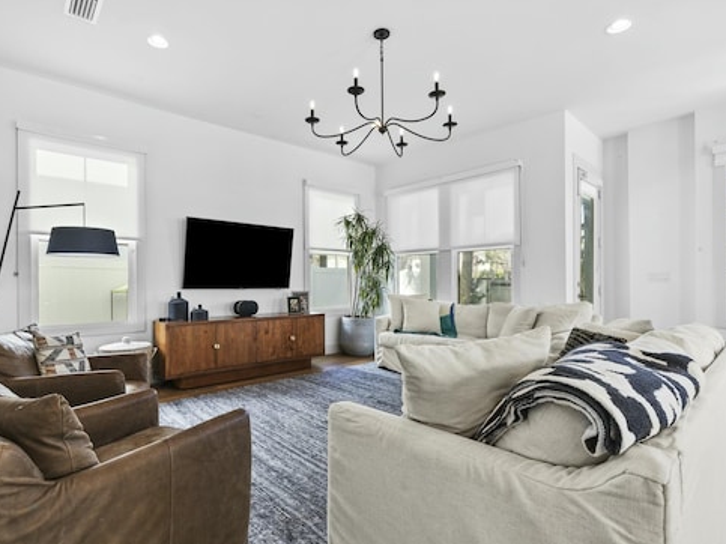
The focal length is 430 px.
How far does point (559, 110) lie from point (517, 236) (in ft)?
4.73

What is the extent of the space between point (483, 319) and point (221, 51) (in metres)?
3.62

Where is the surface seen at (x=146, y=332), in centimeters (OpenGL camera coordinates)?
(-223, -63, -434)

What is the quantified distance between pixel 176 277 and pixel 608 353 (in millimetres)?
4322

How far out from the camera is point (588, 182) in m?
5.36

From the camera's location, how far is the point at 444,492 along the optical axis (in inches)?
44.5

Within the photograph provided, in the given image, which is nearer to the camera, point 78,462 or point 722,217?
point 78,462

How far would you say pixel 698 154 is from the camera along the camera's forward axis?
4877mm

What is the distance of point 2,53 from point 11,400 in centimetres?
362

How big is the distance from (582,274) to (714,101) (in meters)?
2.21

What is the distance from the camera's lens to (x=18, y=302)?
3660 mm

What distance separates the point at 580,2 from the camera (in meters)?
2.90

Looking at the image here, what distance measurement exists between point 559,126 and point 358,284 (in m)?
3.22

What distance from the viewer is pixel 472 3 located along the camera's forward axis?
2.91 meters

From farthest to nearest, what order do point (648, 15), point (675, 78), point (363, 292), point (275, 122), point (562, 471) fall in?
1. point (363, 292)
2. point (275, 122)
3. point (675, 78)
4. point (648, 15)
5. point (562, 471)

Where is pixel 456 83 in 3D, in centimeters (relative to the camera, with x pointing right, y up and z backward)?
(88, 178, -409)

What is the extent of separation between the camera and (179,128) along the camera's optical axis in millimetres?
4683

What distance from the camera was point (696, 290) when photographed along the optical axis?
16.0ft

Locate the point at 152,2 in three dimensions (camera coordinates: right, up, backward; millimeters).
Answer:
(-1399, 1789, -2814)

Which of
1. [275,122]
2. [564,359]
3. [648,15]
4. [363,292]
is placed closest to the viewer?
[564,359]

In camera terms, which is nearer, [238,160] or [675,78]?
[675,78]

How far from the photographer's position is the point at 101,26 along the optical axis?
10.0 ft

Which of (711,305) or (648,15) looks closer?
(648,15)
